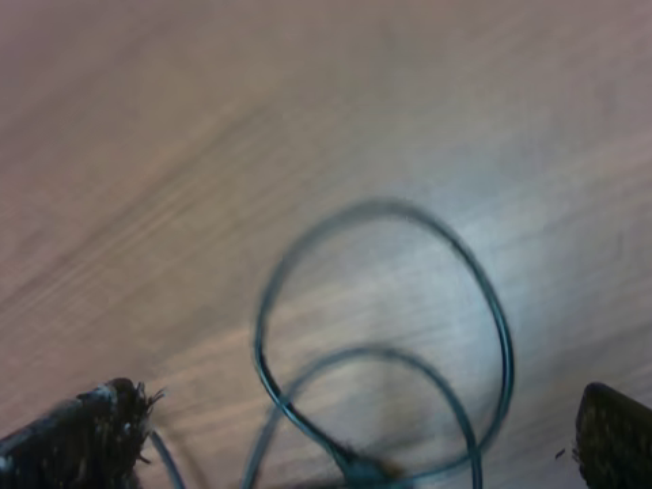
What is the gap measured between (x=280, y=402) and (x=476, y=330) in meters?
0.105

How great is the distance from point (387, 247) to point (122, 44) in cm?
24.6

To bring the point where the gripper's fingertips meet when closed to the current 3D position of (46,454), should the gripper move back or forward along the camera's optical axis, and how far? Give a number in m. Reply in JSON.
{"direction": "back", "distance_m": 0.025}

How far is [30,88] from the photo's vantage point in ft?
1.139

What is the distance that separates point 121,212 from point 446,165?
8.04 inches

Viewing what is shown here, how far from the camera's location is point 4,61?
1.196 ft

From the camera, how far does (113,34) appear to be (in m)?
0.327

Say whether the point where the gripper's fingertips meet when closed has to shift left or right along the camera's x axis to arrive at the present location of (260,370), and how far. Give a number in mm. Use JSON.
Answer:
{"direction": "left", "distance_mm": 42}

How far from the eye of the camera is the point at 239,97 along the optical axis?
275mm

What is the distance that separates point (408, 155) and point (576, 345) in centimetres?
12.1

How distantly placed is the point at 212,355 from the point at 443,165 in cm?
16.0

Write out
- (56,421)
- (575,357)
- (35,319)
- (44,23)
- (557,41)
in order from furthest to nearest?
(44,23), (35,319), (557,41), (575,357), (56,421)

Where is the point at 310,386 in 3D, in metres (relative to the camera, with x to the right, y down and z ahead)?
(-0.007, 0.072, 0.224)

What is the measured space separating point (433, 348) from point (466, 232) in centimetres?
5.8

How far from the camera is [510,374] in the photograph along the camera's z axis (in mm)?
191

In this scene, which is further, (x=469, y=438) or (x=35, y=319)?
(x=35, y=319)

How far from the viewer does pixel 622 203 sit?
0.186 m

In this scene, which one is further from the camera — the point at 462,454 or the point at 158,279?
the point at 158,279

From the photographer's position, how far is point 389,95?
0.781 feet

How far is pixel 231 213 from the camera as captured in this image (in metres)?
0.260

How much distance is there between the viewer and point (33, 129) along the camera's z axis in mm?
337

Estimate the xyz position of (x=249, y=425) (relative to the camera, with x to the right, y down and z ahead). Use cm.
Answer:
(-3.9, 9.4, 23.2)

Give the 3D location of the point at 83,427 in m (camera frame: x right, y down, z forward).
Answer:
(-0.041, 0.031, 0.078)

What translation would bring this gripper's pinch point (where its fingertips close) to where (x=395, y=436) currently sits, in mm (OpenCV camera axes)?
(25, 56, 110)

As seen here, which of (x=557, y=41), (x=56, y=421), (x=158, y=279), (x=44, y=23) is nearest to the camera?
(x=56, y=421)

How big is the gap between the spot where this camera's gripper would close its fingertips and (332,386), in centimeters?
13.1

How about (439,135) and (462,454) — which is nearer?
(462,454)
